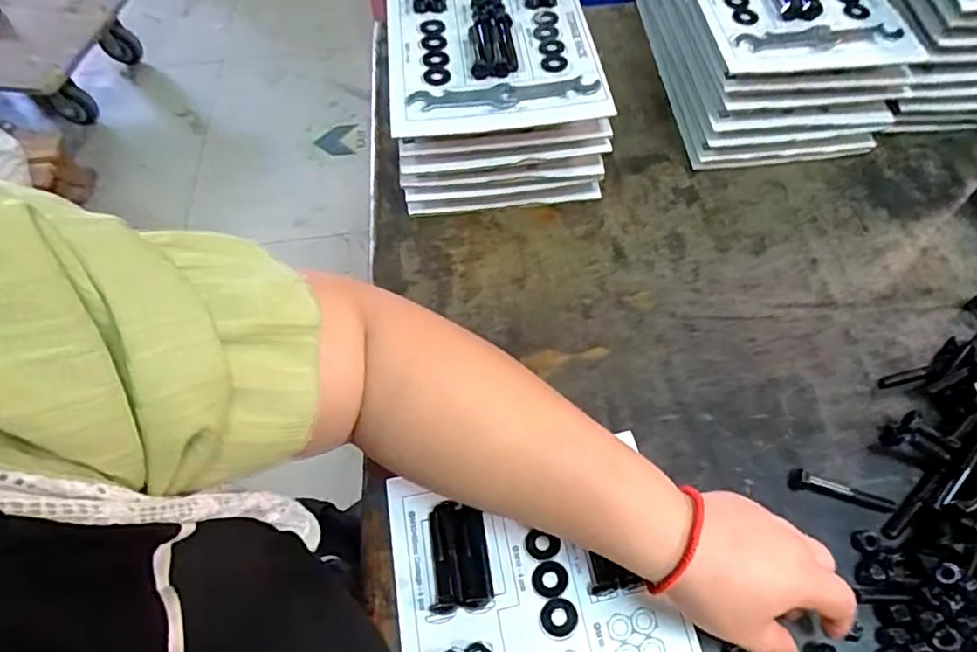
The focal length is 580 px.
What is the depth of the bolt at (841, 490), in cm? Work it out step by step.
Opposite edges: (787, 476), (897, 505)
True span across the line of sight ≈ 8.3 cm
Apparent span = sqrt((897 - 787)^2 + (505 - 476)^2) = 114 px
Depth = focal length * true span / apparent span = 580 * 8.3 / 114 = 42.2 cm
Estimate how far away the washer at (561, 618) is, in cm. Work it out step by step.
Opposite edges: (558, 597), (558, 638)
True span across the line of sight ≈ 2.7 cm
Apparent span = 638 - 597 = 41 px
Depth = focal length * true span / apparent span = 580 * 2.7 / 41 = 38.2 cm
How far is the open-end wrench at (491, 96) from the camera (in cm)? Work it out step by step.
Opposite edges: (405, 105), (598, 89)
True span across the line of sight ≈ 16.9 cm
Apparent span = sqrt((598 - 405)^2 + (105 - 89)^2) = 194 px
Depth = focal length * true span / apparent span = 580 * 16.9 / 194 = 50.5 cm
